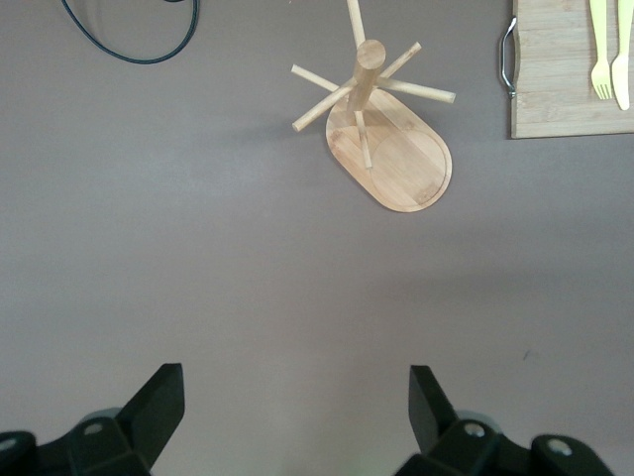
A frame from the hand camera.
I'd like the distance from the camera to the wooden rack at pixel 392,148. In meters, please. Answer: Approx. 0.600 m.
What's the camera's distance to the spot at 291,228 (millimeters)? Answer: Approx. 631 mm.
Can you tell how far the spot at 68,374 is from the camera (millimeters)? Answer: Approx. 674 mm.
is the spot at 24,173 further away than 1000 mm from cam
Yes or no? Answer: No.
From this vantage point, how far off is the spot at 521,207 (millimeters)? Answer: Approx. 615 mm.
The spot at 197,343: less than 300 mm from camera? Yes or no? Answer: No.
